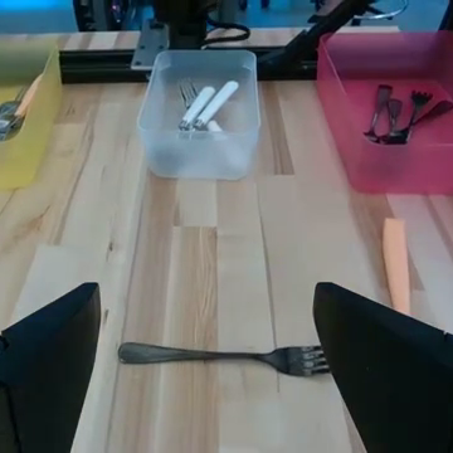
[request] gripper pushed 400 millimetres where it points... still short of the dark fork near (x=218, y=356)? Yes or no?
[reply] No.
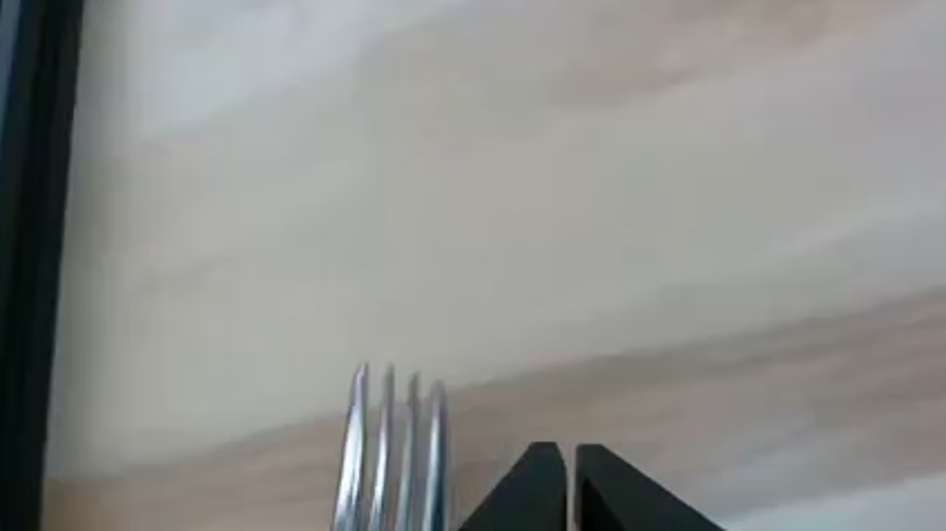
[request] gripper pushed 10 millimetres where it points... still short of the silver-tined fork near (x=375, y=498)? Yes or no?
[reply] Yes.
